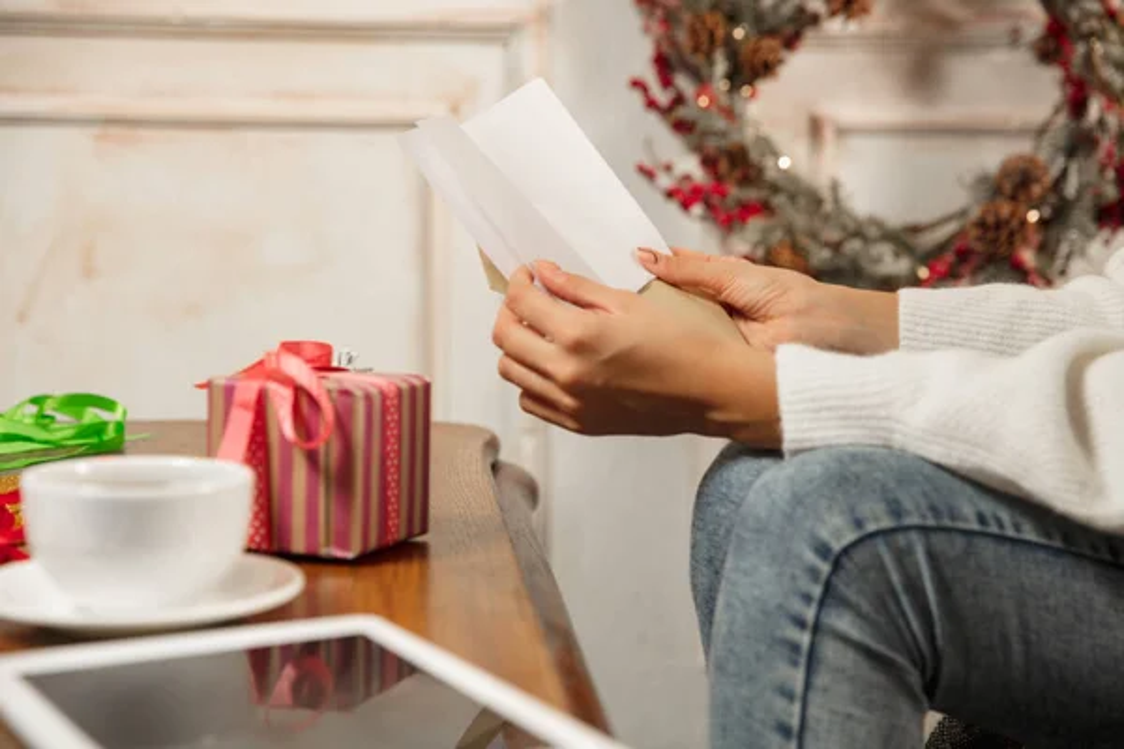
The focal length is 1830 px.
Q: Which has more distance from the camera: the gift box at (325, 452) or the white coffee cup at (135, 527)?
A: the gift box
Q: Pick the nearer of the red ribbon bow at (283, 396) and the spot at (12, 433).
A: The red ribbon bow at (283, 396), by the look of it.
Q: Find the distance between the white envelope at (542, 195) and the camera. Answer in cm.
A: Looks like 106.7 cm.
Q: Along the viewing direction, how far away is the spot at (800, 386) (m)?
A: Estimated at 0.976 m.
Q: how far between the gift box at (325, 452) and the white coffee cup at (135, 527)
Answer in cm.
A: It's about 16.6 cm.
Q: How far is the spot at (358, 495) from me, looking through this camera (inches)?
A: Maybe 36.9 in.
